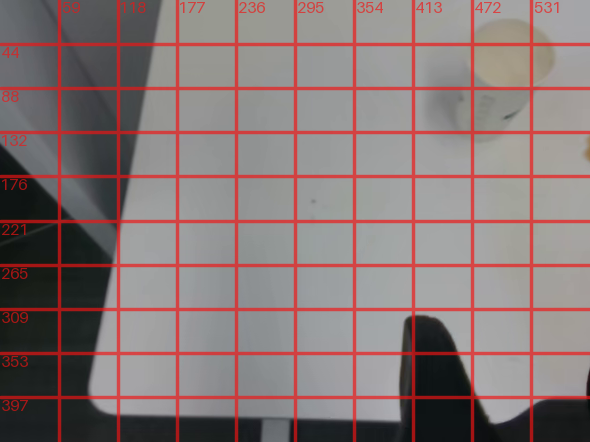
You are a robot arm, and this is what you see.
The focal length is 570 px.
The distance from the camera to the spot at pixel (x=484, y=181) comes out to 64.0 cm.
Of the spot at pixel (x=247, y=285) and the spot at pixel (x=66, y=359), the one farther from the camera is the spot at pixel (x=66, y=359).
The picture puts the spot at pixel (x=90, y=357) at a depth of 142.7 cm.
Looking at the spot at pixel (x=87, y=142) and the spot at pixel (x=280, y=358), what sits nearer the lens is the spot at pixel (x=280, y=358).
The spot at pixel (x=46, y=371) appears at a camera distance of 142.1 cm.
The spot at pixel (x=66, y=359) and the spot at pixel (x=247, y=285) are 100.4 cm apart.
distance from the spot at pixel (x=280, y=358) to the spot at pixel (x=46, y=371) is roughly 105.9 cm
